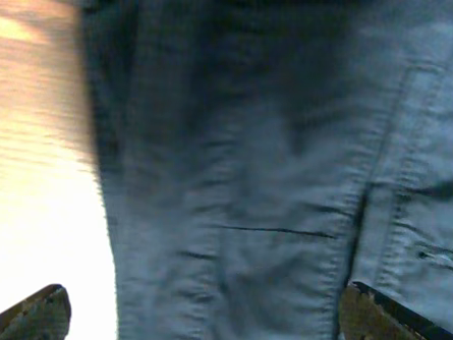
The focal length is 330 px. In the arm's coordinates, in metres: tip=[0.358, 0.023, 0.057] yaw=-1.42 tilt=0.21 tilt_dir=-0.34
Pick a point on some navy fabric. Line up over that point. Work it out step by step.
Navy fabric: at (313, 122)
Going straight down, the gripper lands at: (190, 218)
Offset right in the picture ≈ 0.055 m
Offset up in the picture ≈ 0.045 m
Picture right, in the arm's axes = (cos(yaw), sin(yaw)) = (cos(-1.42), sin(-1.42)) = (0.150, -0.989)
Picture up, in the arm's axes = (-sin(yaw), cos(yaw)) = (0.989, 0.150)
Move = offset right * picture right + offset up * picture up = 0.055 * (0.150, -0.989) + 0.045 * (0.989, 0.150) = (0.053, -0.048) m
New position = tip + move = (0.358, 0.023) + (0.053, -0.048) = (0.411, -0.025) m
Length of the move = sqrt(0.053^2 + (-0.048)^2) = 0.072 m
Lined up already (within 0.02 m)? 0.072 >= 0.02, so no
